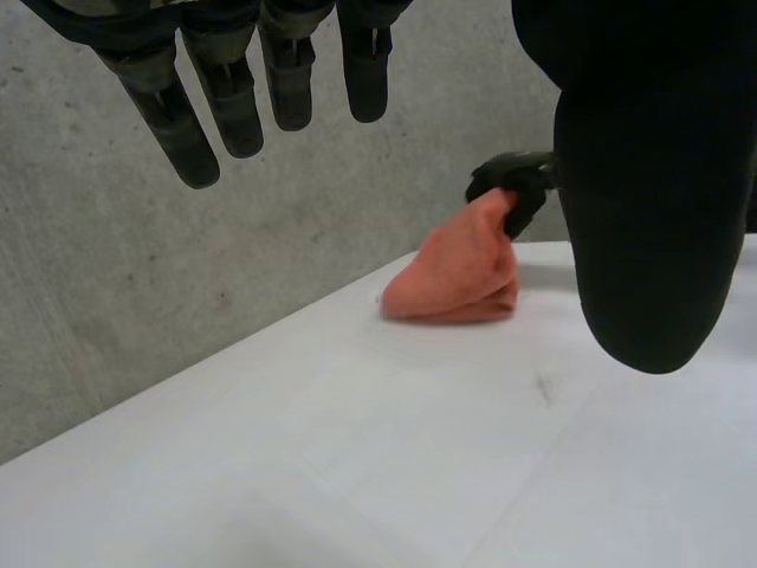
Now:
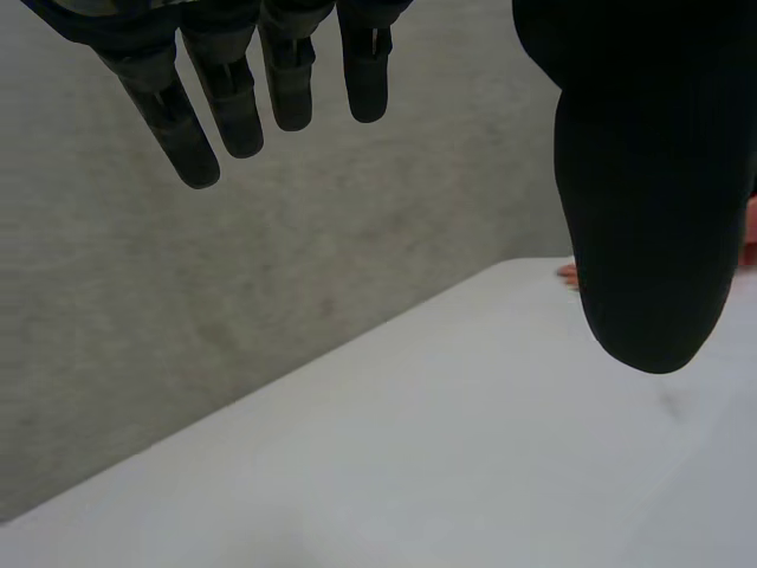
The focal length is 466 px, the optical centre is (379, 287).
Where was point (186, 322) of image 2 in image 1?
[55, 318]
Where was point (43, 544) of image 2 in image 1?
out of view
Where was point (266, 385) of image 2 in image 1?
[154, 384]
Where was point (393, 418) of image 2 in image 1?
[278, 414]
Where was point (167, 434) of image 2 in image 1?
[33, 444]
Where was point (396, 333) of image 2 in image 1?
[298, 326]
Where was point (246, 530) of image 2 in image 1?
[100, 546]
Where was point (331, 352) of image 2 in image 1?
[229, 347]
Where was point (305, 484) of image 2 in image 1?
[175, 489]
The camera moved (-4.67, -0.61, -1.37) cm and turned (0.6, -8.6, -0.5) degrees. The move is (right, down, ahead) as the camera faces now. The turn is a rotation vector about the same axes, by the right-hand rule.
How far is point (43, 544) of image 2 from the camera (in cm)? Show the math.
Same point in image 1: out of view, so can't triangulate
Depth ≈ 46.4 cm
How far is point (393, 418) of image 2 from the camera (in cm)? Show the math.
Same point in image 1: (278, 414)
Lens distortion: small
With the camera's turn undone = (278, 414) rotated by (-0.6, 8.6, 0.5) degrees = (348, 416)
Parallax in x = 348 - 393 = -45 px
Pixels from centre = 348 - 379 = -31 px
Depth = (focal length × move right - pixels from centre × move ahead) / parallax = (466 × (-4.67) - (-31) × (-1.37)) / (-45) = (-2176.22 - 42.47) / (-45) = -2218.69 / (-45) = 49.3 cm
